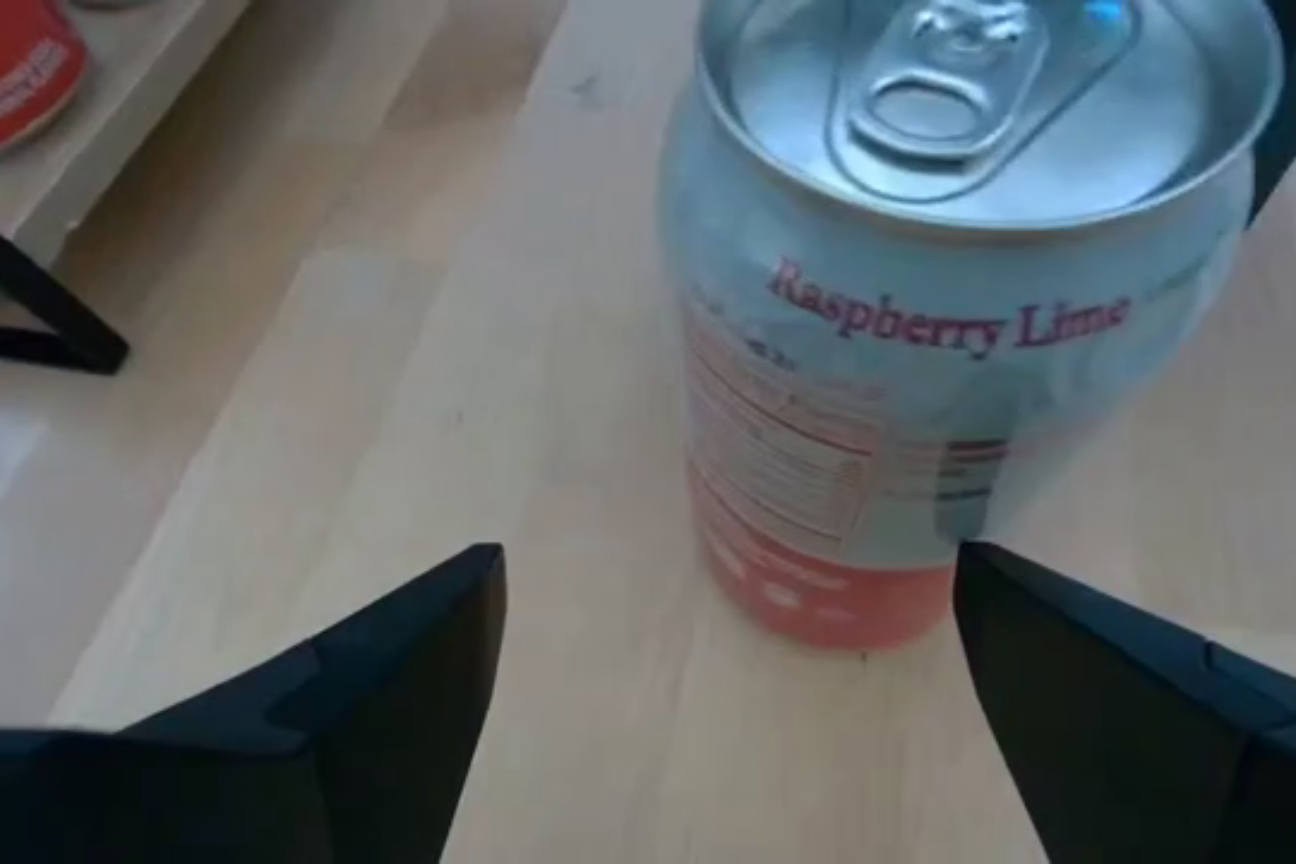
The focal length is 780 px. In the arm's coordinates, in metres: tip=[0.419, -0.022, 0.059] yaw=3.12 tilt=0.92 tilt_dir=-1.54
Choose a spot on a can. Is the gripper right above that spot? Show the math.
Can: pixel (927, 313)
Going straight down, the gripper lands at: (718, 696)
Gap right in the picture ≈ 0.022 m
Gap up in the picture ≈ 0.010 m
Picture right, in the arm's axes = (cos(yaw), sin(yaw)) = (cos(3.12), sin(3.12)) = (-1.000, 0.022)
Picture up, in the arm's axes = (-sin(yaw), cos(yaw)) = (-0.022, -1.000)
Move = gap right × picture right + gap up × picture up = 0.022 × (-1.000, 0.022) + 0.010 × (-0.022, -1.000) = (-0.022, -0.010) m
New position = tip + move = (0.419, -0.022) + (-0.022, -0.010) = (0.397, -0.032) m
Distance to move = √((-0.022)² + (-0.010)²) = 0.024 m
Lined up (within 0.02 m)? 0.024 ≥ 0.02, so no
